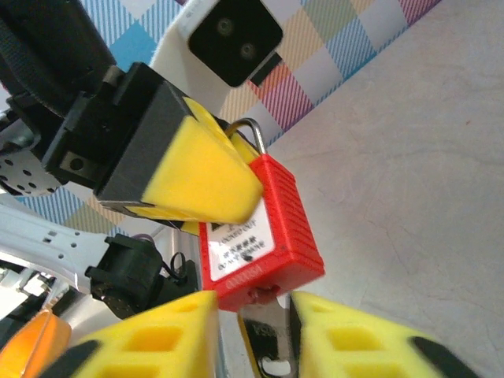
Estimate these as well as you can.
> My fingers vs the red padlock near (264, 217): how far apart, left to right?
Right 0.004 meters
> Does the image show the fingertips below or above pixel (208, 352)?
Above
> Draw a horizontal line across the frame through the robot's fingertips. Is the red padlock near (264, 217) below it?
No
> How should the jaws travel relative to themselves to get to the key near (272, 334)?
Right 0.006 meters, down 0.008 meters, back 0.003 meters
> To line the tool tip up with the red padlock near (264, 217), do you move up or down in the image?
Up
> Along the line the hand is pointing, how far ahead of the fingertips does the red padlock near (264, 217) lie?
~0.018 meters
